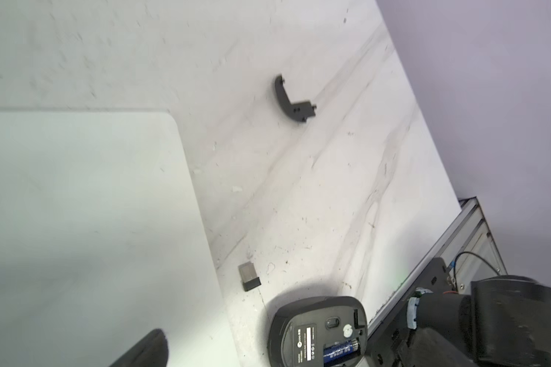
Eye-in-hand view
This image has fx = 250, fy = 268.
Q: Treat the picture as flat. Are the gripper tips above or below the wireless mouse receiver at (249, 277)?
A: The gripper tips appear below the wireless mouse receiver at (249, 277) in the picture.
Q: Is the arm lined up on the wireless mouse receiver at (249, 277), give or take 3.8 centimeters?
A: no
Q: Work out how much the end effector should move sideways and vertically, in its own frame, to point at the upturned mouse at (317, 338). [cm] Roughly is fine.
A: It's 2 centimeters right and 10 centimeters down in the gripper's frame.
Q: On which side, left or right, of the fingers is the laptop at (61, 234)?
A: I'm going with left.
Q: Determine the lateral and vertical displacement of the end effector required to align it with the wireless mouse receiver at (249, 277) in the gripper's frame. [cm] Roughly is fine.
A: Move 4 centimeters left and 6 centimeters down.
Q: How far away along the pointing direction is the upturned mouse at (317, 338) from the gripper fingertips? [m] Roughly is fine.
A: 0.08 meters from the fingertips.
